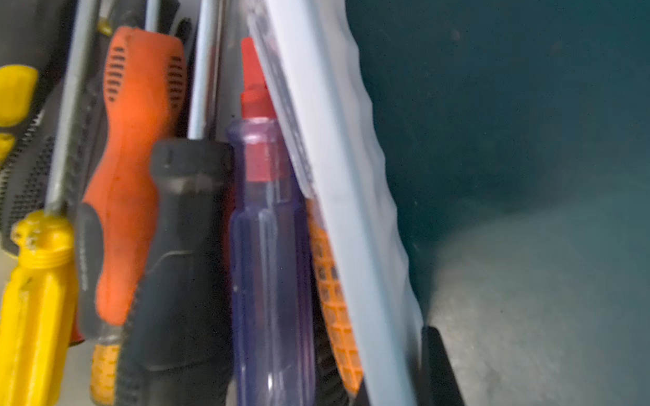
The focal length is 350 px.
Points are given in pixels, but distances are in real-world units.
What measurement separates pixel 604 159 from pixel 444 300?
6.3 cm

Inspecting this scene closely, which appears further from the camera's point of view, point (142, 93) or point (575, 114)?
point (142, 93)

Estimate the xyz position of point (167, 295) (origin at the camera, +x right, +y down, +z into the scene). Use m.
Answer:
(-0.038, 0.021, 0.100)

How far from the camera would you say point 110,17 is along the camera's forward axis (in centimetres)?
11.7

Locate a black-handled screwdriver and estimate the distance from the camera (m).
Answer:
(180, 290), 0.101 m

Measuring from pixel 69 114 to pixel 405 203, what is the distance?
10.7 centimetres

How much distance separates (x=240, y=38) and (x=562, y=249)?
0.114m

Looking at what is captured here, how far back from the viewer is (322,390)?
107 millimetres

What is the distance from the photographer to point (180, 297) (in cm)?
10.0

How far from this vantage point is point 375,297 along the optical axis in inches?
2.50

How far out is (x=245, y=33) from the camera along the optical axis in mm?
107

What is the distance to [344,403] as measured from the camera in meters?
0.108

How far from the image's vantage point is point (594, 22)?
0.256 ft

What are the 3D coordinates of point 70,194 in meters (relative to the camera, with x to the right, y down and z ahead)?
(-0.078, -0.004, 0.129)

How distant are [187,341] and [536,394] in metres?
0.106

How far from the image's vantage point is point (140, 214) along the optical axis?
0.371 ft
